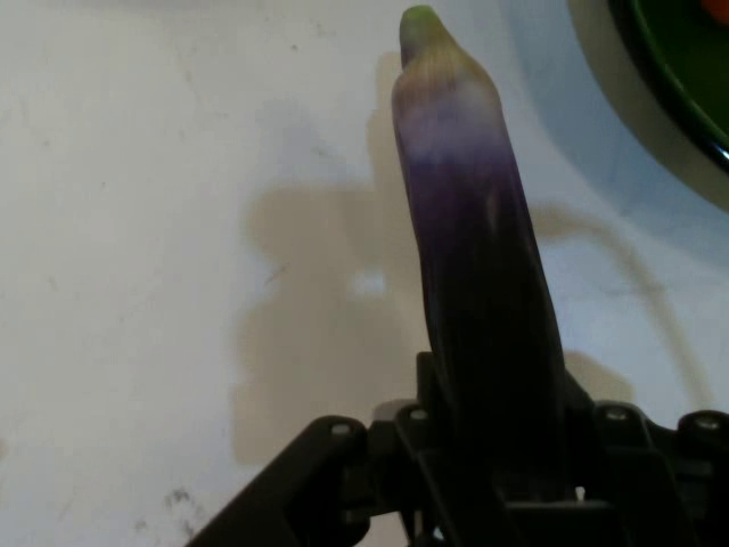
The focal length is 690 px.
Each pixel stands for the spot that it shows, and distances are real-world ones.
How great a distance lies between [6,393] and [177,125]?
0.115 metres

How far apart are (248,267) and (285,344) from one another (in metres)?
0.031

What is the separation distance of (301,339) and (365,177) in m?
0.062

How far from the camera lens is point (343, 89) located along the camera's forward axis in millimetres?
246

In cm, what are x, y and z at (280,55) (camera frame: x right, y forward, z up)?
(-3.0, 24.8, 7.8)

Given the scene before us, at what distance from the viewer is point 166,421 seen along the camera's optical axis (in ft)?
0.809

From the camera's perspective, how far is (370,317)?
0.795ft

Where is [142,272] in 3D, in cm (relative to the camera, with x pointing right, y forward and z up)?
(-8.0, 24.8, 0.0)

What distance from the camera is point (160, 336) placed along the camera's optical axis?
0.812 ft

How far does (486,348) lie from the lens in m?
0.143

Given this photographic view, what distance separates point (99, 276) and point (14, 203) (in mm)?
42

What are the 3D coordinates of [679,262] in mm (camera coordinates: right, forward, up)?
(107, 236, 3)

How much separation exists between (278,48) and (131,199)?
7.6cm

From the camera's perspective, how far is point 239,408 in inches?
9.64

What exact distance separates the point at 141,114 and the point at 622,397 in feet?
0.642

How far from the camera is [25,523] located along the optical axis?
0.816 ft

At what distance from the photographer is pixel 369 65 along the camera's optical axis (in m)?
0.246

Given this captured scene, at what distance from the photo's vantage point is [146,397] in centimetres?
24.7
